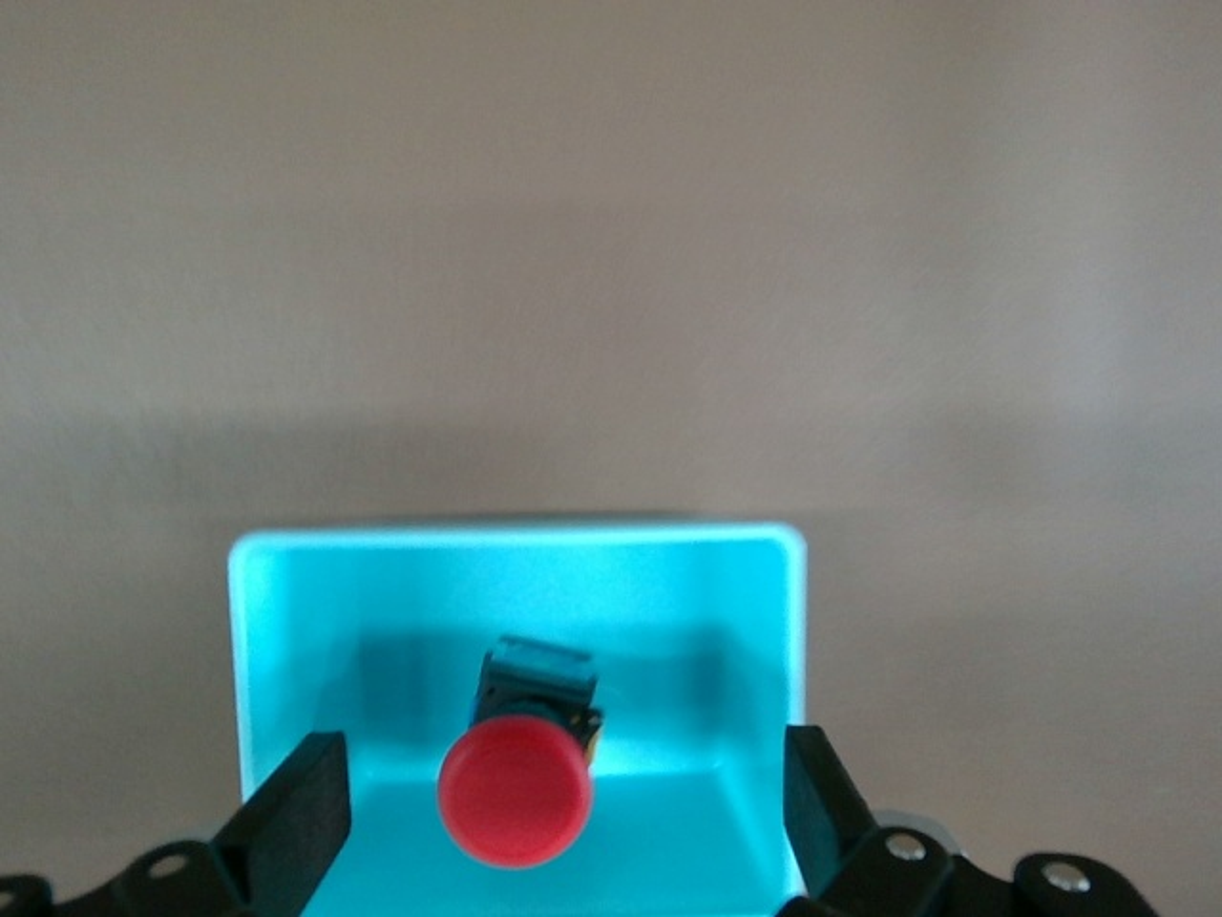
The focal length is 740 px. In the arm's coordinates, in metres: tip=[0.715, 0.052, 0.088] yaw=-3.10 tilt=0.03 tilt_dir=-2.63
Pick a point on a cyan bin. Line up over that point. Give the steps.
Cyan bin: pixel (518, 574)
Where the gripper would land: (580, 628)
Offset right in the image ≈ -0.020 m
Offset up in the image ≈ 0.019 m
Image right, in the arm's axes = (cos(yaw), sin(yaw)) = (cos(-3.10), sin(-3.10)) = (-0.999, -0.042)
Image up, in the arm's axes = (-sin(yaw), cos(yaw)) = (0.042, -0.999)
Move = offset right × image right + offset up × image up = -0.020 × (-0.999, -0.042) + 0.019 × (0.042, -0.999) = (0.021, -0.018) m
Target = tip + move = (0.715, 0.052) + (0.021, -0.018) = (0.736, 0.034) m
Length of the move = √(0.021² + (-0.018)²) = 0.028 m
Lined up before moving (within 0.02 m)? 0.028 ≥ 0.02, so no
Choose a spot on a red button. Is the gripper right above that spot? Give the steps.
Red button: pixel (514, 793)
Where the gripper would land: (580, 628)
Offset right in the image ≈ -0.015 m
Offset up in the image ≈ -0.017 m
Image right, in the arm's axes = (cos(yaw), sin(yaw)) = (cos(-3.10), sin(-3.10)) = (-0.999, -0.042)
Image up, in the arm's axes = (-sin(yaw), cos(yaw)) = (0.042, -0.999)
Move = offset right × image right + offset up × image up = -0.015 × (-0.999, -0.042) + (-0.017) × (0.042, -0.999) = (0.014, 0.018) m
Target = tip + move = (0.715, 0.052) + (0.014, 0.018) = (0.729, 0.070) m
Length of the move = √(0.014² + 0.018²) = 0.023 m
Lined up (within 0.02 m)? 0.023 ≥ 0.02, so no
